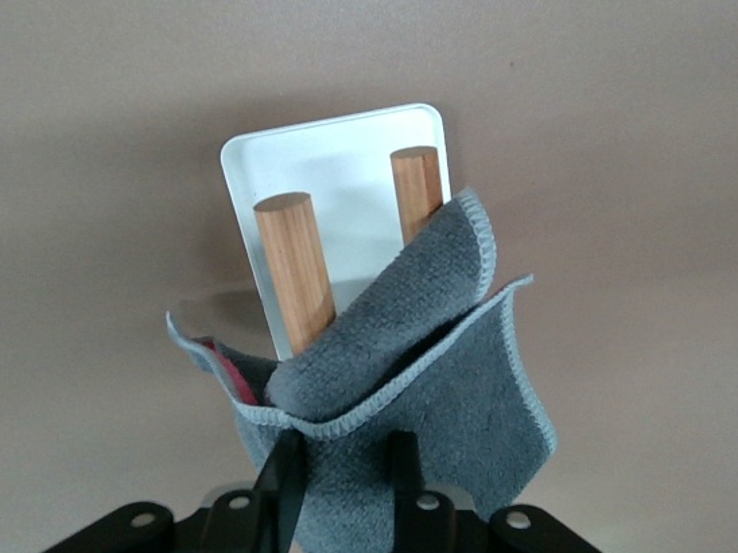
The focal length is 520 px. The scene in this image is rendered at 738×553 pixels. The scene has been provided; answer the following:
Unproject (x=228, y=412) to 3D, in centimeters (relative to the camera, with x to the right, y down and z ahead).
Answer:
(-8.4, 8.1, 31.5)

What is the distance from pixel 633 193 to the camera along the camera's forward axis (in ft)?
0.94

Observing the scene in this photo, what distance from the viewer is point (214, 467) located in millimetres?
331

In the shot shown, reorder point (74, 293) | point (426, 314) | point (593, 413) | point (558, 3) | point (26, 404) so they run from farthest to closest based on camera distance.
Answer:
point (593, 413) → point (26, 404) → point (74, 293) → point (558, 3) → point (426, 314)

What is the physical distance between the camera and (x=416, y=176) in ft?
0.52

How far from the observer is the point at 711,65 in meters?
0.26

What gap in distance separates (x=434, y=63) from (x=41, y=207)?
0.20m

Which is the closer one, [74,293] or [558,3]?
[558,3]

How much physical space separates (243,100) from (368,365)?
15.5 centimetres

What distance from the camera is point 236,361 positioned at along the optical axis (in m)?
0.22

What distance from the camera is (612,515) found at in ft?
1.31

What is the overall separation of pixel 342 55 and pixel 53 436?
26.9 centimetres

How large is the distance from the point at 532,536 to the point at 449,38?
0.703 feet

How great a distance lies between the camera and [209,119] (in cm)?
24.4

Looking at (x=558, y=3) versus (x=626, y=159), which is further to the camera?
(x=626, y=159)

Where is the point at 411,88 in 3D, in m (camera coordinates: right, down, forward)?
(0.021, -0.091, 0.249)

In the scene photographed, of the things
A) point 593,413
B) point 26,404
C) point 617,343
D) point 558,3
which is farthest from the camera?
point 593,413

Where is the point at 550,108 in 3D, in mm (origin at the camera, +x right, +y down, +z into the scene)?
(92, -86, 261)

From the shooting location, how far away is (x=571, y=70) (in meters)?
0.25

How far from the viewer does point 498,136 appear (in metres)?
0.26

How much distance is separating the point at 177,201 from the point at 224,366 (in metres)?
0.10

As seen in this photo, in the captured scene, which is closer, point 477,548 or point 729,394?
point 477,548

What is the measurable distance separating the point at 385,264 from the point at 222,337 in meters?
0.10
